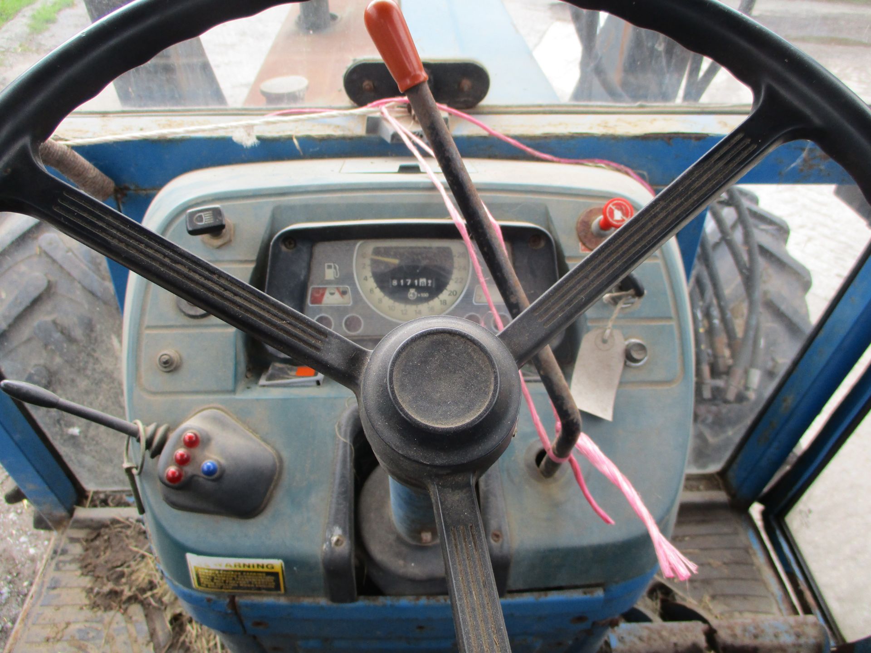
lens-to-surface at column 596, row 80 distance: 93 cm.
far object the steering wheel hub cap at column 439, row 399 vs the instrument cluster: The instrument cluster.
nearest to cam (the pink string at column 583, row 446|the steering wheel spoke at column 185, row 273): The steering wheel spoke.
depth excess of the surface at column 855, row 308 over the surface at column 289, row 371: 19 cm.
